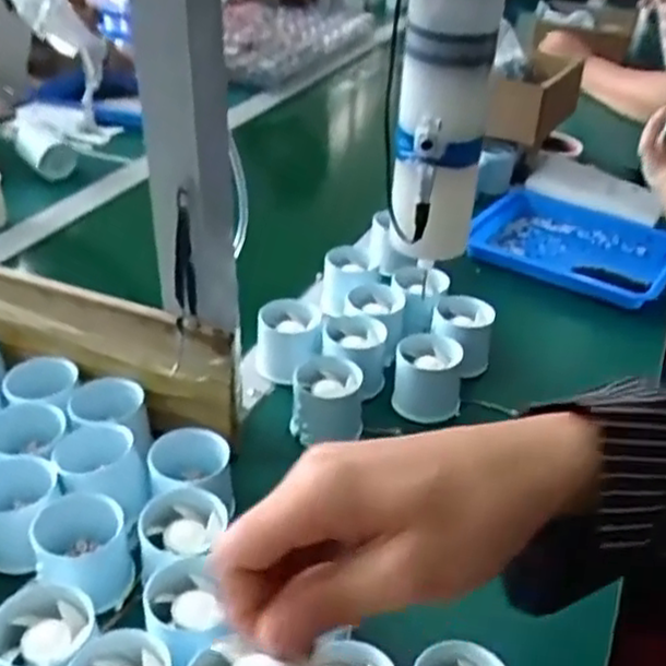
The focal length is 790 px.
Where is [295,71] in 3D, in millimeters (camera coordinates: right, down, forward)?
(-69, -481, 1483)

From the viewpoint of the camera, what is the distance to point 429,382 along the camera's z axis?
2.032 ft

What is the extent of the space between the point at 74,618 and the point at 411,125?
34.9 centimetres

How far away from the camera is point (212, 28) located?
475 mm

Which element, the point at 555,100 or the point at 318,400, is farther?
the point at 555,100

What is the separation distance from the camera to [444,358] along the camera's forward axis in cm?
64.2

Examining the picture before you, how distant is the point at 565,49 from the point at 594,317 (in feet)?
3.23

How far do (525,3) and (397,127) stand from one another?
4.879ft

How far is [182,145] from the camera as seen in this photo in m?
0.49

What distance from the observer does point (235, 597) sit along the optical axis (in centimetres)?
29.1

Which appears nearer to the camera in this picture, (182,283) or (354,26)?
(182,283)

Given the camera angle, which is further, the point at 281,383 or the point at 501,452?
the point at 281,383

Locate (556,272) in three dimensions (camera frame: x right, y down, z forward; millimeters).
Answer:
(235, -64, 828)

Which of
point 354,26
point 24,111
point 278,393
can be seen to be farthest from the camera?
point 354,26

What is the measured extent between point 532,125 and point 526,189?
0.274ft

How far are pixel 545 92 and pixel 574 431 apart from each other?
0.76 meters

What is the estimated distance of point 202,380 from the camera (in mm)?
557

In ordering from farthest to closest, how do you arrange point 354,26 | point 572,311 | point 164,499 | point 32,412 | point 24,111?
point 354,26, point 24,111, point 572,311, point 32,412, point 164,499

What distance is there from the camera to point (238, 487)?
59.4 cm

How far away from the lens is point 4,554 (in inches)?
19.56

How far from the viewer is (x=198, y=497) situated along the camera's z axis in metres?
0.49

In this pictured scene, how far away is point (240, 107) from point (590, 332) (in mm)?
801

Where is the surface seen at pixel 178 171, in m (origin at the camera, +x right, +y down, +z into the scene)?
(-0.095, -0.099, 0.495)
